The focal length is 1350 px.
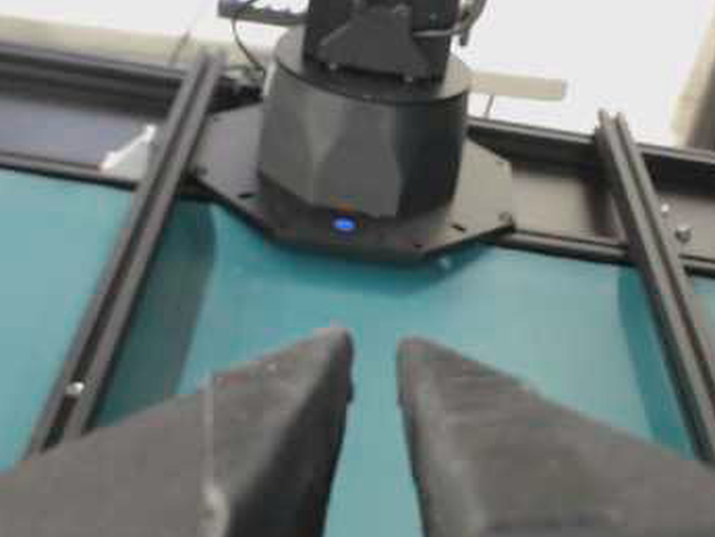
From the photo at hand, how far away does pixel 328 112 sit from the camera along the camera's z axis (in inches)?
30.87

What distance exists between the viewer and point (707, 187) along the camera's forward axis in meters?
0.973

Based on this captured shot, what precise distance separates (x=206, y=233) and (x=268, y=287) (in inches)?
2.62

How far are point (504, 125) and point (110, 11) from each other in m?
0.424

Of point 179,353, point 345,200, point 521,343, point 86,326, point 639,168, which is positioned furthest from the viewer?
point 639,168

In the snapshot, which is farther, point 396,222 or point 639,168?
point 639,168

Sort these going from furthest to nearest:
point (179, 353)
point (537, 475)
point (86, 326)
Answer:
1. point (179, 353)
2. point (86, 326)
3. point (537, 475)

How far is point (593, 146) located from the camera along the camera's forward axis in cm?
96.9

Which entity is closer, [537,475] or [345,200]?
[537,475]

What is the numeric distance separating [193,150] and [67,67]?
0.164 m

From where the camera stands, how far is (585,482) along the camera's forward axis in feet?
0.299

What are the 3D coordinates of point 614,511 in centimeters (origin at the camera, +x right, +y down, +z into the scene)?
(1.6, 1.6, 8.5)

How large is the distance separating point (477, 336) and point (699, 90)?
6.055 feet

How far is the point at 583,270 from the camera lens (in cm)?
82.8

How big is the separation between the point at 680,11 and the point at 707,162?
4.980ft

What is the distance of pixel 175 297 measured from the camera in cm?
72.8

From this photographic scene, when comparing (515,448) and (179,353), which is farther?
(179,353)

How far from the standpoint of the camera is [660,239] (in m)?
0.826

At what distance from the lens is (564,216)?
2.939 feet

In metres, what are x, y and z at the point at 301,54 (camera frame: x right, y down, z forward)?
(-0.033, -0.127, 0.809)

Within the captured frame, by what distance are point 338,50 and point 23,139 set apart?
0.735ft

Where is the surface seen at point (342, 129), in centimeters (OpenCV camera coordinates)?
(-0.8, -8.1, 78.6)

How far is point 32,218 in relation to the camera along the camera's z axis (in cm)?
77.9
